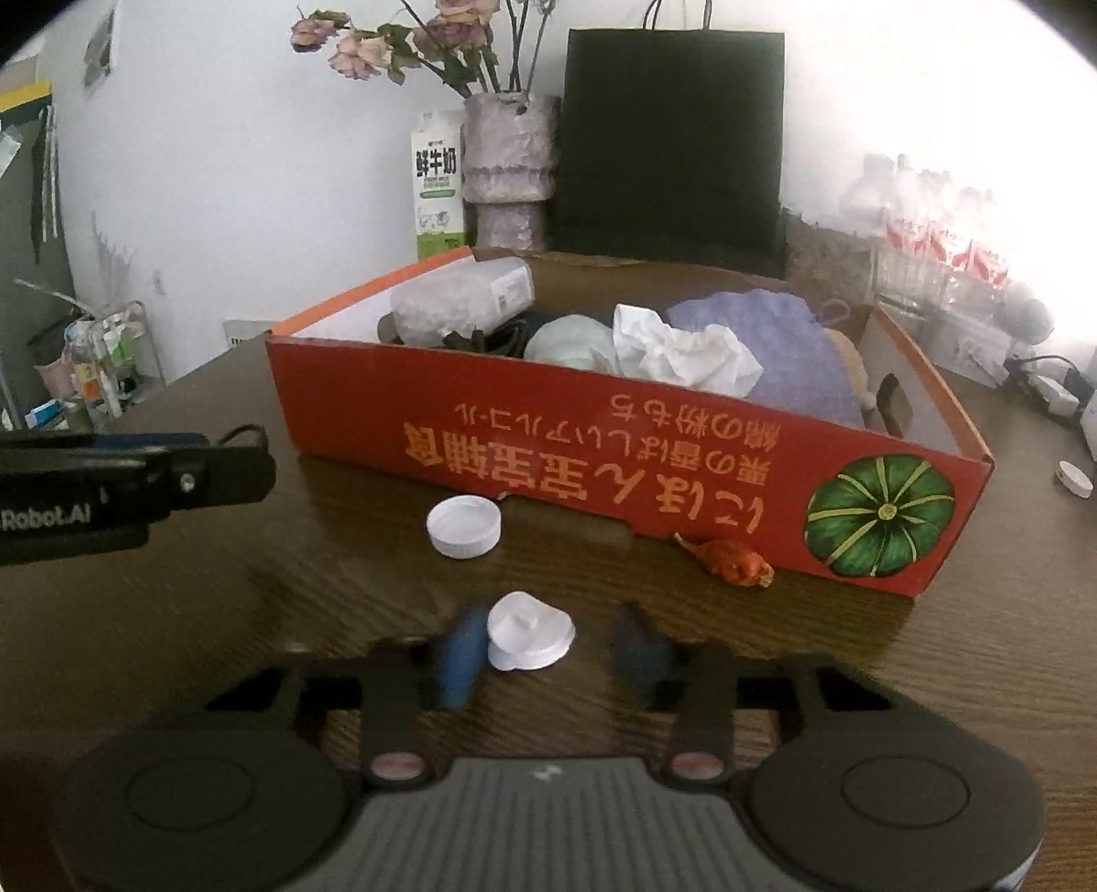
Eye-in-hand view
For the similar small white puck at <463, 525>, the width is 0.031 metres.
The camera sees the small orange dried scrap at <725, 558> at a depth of 0.189 metres.
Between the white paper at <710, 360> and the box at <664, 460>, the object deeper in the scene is the white paper.
